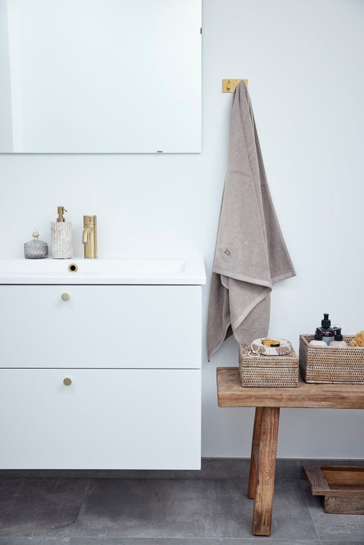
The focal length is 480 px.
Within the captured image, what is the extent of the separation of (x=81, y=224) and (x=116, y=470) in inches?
41.3

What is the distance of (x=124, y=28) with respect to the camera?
1801 mm

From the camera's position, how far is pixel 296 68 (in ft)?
6.04

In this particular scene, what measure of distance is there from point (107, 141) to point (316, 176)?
83 cm

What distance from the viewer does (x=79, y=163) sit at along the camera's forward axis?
190 centimetres

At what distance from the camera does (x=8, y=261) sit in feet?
6.08

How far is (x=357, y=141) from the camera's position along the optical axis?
6.18ft

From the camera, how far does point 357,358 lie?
62.8 inches

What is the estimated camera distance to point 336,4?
1.81 metres

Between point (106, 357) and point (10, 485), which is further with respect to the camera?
point (10, 485)

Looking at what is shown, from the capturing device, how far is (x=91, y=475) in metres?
2.04

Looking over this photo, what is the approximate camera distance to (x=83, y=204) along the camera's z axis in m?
1.93

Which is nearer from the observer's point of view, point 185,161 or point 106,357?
point 106,357

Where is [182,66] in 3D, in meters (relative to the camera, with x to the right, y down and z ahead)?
(0.00, -0.78, 1.81)

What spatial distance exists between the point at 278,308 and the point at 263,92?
2.82ft

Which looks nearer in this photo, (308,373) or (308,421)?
(308,373)

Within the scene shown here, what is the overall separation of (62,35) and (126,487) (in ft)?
5.88

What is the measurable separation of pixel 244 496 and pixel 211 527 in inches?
9.2

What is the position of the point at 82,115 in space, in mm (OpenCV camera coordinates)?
(-383, -607, 1855)

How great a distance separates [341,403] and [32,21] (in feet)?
5.79

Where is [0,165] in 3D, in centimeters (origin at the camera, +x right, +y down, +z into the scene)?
(-72, -43, 191)
